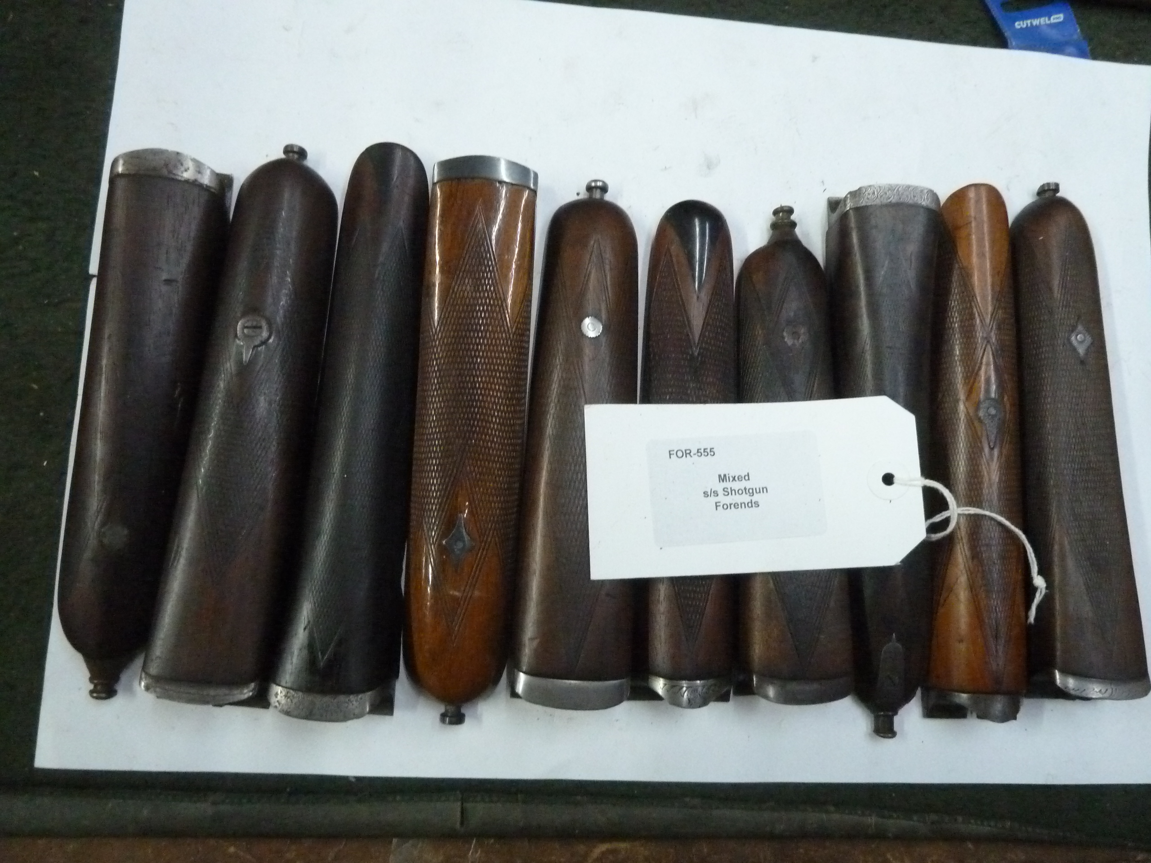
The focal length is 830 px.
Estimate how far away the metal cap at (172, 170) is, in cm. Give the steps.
Edge pixels: (113, 159), (231, 184)
Real size ≈ 4.3 cm
Size in the image = √((231 - 113)² + (184 - 159)²) = 121 px
Depth = focal length × real size / size in the image = 830 × 4.3 / 121 = 29.5 cm
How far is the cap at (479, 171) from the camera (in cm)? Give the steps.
Edge pixels: (433, 167), (538, 174)
Real size ≈ 3.8 cm
Size in the image = √((538 - 433)² + (174 - 167)²) = 105 px
Depth = focal length × real size / size in the image = 830 × 3.8 / 105 = 30.0 cm
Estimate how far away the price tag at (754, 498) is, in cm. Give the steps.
Edge pixels: (586, 483), (920, 474)
Real size ≈ 11.8 cm
Size in the image = √((920 - 586)² + (483 - 474)²) = 334 px
Depth = focal length × real size / size in the image = 830 × 11.8 / 334 = 29.3 cm
